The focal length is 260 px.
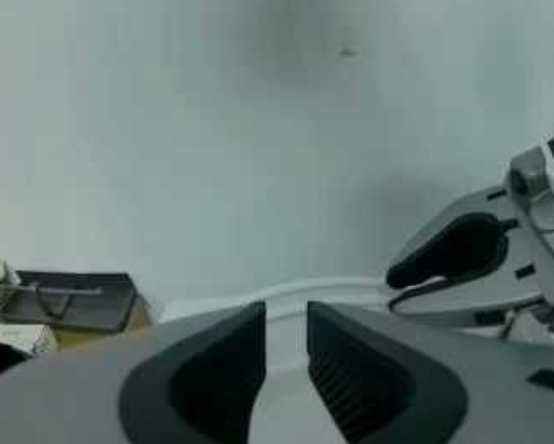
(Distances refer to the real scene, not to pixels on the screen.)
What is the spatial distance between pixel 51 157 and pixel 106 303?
0.907 ft

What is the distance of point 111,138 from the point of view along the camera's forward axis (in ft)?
1.163

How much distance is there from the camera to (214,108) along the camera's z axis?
34.8 centimetres

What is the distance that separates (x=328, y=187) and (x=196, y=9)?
34.8cm

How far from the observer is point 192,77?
1.079 feet

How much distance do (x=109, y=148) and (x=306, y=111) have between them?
0.322 metres

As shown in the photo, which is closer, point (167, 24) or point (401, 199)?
point (167, 24)

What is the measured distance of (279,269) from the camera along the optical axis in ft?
1.478

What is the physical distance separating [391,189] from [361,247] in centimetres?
11.5

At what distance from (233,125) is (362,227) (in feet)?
0.897

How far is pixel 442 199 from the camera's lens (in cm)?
42.9

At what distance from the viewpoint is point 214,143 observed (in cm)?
36.8

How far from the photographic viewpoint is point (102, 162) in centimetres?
36.8

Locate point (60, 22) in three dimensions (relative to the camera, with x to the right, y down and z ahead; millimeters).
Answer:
(-371, -314, 271)

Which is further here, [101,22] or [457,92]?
[457,92]

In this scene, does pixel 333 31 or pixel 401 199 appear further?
pixel 401 199

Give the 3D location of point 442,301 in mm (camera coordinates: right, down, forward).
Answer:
(104, 54, 147)

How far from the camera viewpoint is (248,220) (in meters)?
0.415

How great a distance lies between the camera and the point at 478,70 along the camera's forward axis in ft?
1.121

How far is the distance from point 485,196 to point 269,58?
32.4 centimetres

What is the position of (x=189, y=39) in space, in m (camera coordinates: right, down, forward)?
(-0.132, -0.263, 0.307)
